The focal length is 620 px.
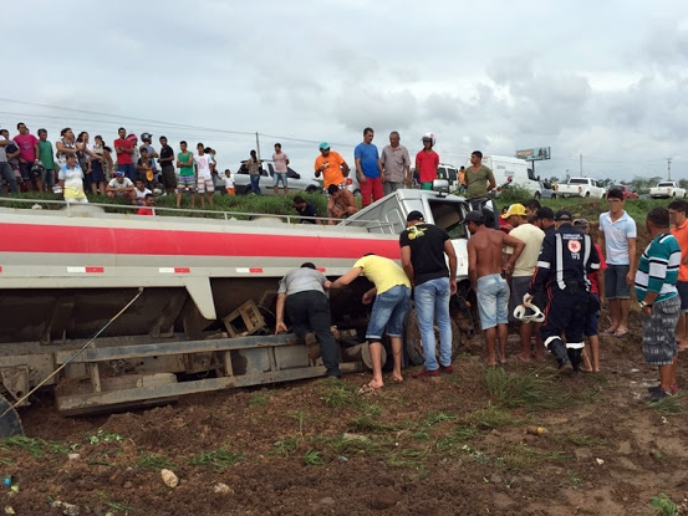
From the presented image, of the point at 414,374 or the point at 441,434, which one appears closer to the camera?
the point at 441,434

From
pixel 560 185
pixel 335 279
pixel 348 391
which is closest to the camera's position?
pixel 348 391

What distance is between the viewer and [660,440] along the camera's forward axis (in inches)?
194

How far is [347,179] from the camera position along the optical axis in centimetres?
1095

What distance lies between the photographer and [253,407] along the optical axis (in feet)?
18.1

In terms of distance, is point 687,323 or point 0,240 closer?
point 0,240

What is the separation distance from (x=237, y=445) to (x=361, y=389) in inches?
65.7

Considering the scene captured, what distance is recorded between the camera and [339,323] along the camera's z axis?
25.5 feet

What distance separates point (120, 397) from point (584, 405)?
4.20 meters

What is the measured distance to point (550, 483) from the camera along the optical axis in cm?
413

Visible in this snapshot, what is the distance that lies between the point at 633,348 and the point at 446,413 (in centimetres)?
390

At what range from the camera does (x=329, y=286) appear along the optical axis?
6.55 m

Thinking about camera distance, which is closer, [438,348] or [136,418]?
[136,418]

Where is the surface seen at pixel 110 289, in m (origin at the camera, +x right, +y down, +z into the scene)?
(-2.05, 0.27, 5.51)

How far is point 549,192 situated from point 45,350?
36.4m

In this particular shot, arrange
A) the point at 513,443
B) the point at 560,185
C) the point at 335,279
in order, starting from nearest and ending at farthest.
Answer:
1. the point at 513,443
2. the point at 335,279
3. the point at 560,185

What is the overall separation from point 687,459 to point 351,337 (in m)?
3.75

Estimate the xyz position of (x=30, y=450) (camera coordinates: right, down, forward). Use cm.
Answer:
(-221, 136, 445)

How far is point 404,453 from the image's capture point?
15.1ft

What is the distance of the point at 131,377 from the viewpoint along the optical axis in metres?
5.51

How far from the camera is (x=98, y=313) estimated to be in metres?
5.67

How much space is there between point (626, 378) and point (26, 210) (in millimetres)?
6277

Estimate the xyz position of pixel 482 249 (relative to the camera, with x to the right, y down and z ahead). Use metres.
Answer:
(1.59, -0.10, 7.10)
